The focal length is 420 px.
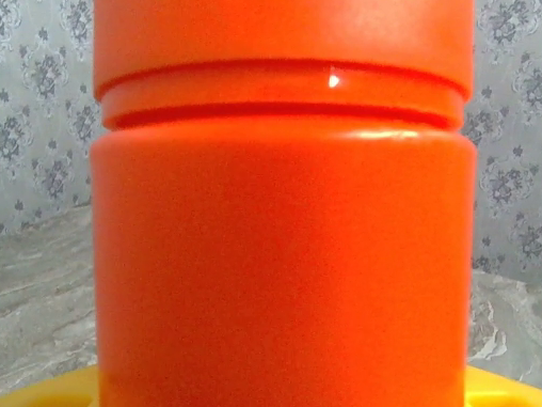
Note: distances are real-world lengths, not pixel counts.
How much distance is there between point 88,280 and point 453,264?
414mm

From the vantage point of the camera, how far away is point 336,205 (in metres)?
0.04

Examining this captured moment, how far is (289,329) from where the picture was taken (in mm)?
45

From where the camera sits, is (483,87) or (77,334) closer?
(77,334)

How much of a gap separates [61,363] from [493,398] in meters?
0.32

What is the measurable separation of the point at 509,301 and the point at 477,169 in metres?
0.18

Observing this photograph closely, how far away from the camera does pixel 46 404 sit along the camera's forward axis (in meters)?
0.07

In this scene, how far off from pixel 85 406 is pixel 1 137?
0.49m

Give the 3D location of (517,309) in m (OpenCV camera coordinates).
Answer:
(0.273, 0.116, 0.453)

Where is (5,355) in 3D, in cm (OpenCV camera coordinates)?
(-19.7, 11.3, 30.6)

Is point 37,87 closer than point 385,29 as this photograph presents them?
No

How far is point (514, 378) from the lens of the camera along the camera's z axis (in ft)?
1.14

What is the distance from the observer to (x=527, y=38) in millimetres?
498

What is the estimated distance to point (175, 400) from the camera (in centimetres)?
4.8

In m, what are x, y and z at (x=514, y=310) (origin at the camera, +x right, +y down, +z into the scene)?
(0.267, 0.117, 0.450)

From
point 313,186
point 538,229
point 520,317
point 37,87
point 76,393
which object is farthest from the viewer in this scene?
point 538,229

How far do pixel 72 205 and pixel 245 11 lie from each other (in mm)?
610

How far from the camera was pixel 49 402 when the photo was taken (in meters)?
0.07

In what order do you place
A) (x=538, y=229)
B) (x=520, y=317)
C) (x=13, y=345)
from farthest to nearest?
1. (x=538, y=229)
2. (x=520, y=317)
3. (x=13, y=345)

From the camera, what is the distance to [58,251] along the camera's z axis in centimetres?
44.8

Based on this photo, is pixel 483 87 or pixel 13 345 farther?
pixel 483 87

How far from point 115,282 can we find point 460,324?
0.04 m

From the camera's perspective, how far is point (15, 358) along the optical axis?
30.4 cm
